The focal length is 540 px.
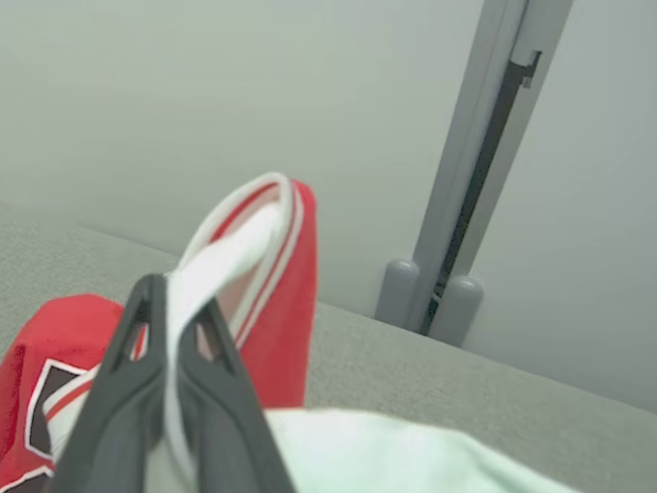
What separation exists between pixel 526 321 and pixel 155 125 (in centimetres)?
51.9

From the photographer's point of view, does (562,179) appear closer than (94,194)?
Yes

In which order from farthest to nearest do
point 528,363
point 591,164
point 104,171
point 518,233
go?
point 104,171, point 528,363, point 518,233, point 591,164

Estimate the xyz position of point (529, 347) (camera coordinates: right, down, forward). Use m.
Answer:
(0.227, 0.119, 0.707)

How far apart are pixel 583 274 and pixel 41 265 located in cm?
54.4

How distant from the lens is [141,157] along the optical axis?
75.3 centimetres

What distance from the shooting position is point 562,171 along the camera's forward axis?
1.941 feet

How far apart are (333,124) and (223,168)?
166 mm

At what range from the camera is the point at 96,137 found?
763 millimetres

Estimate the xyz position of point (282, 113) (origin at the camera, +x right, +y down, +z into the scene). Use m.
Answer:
(-0.055, -0.158, 0.650)

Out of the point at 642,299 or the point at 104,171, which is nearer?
the point at 642,299

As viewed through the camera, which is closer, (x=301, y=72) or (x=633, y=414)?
(x=633, y=414)

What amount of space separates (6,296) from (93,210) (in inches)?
19.17

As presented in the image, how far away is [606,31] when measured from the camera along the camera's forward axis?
523 millimetres

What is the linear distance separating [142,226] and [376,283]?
0.369m

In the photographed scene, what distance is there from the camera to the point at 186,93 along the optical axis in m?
0.675

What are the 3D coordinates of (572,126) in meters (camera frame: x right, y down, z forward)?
(0.217, -0.110, 0.570)

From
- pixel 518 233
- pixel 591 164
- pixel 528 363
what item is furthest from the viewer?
pixel 528 363

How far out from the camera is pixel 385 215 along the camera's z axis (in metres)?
0.679

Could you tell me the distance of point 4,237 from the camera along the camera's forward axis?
0.460 meters

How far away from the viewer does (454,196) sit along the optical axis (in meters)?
0.648

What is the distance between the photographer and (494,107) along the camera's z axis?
59.7 centimetres

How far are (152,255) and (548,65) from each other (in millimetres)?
395
